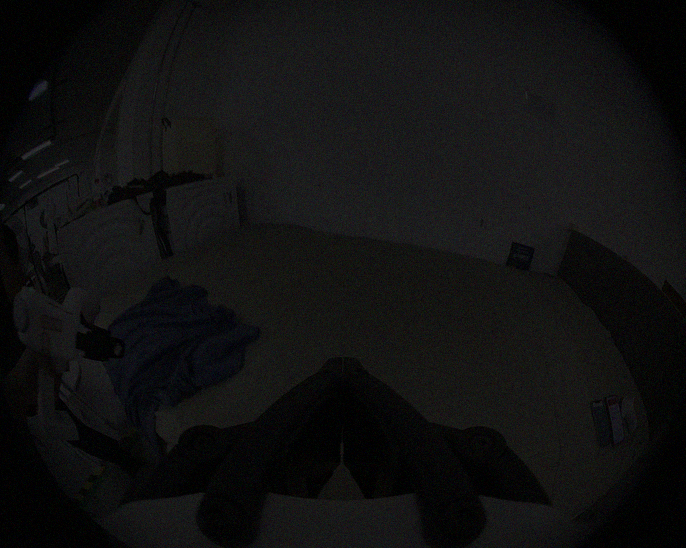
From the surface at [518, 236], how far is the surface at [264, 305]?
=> 50.4 inches.
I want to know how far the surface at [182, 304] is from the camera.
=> 18.3 inches.
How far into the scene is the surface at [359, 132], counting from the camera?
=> 37.1 inches.
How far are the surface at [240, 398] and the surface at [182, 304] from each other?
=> 14.7 inches.
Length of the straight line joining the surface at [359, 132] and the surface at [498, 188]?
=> 31.9 inches.
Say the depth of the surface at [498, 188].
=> 31.8 inches.
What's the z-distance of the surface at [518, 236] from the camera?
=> 33.6 inches.
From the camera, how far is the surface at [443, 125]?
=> 30.6 inches.
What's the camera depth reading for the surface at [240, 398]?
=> 10.7 inches.
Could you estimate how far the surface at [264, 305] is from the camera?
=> 19.8 inches.
